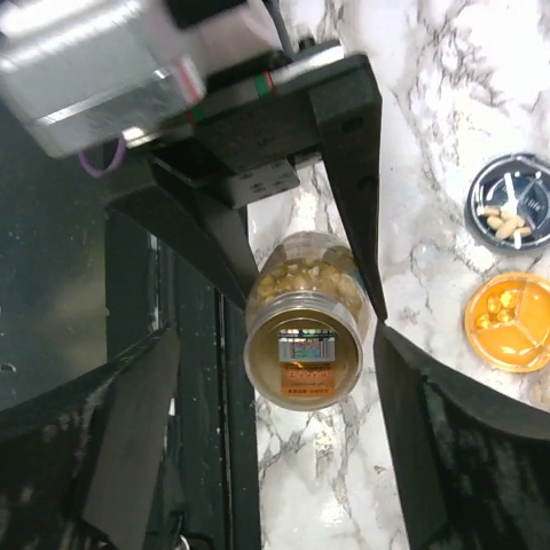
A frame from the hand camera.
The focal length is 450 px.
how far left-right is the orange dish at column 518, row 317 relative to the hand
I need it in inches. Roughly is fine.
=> Right: 7in
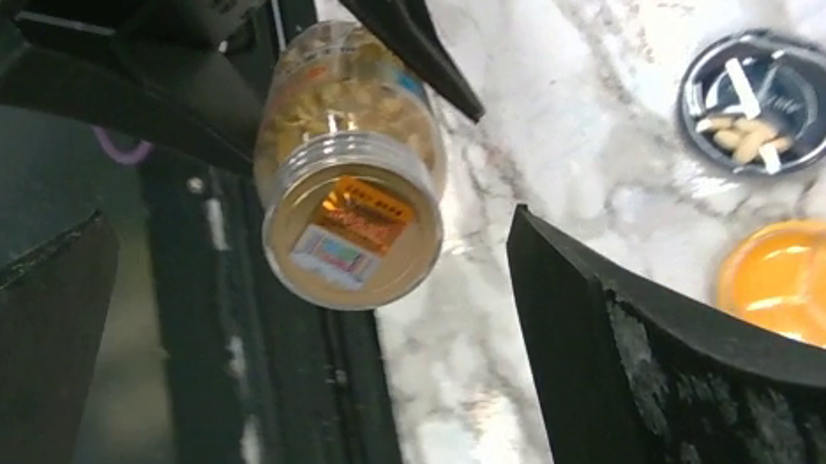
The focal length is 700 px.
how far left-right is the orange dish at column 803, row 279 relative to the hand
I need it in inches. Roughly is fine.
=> Right: 9in
